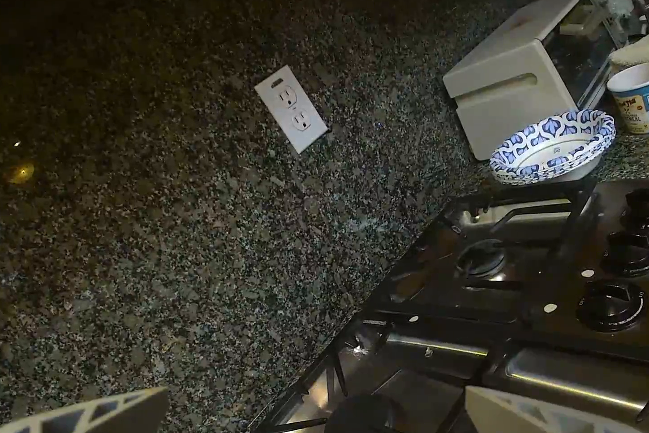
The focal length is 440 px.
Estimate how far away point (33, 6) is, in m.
0.42
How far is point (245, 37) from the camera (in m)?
0.58
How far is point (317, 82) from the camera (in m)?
0.65
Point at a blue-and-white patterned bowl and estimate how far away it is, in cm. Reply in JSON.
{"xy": [544, 146], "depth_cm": 66.4}
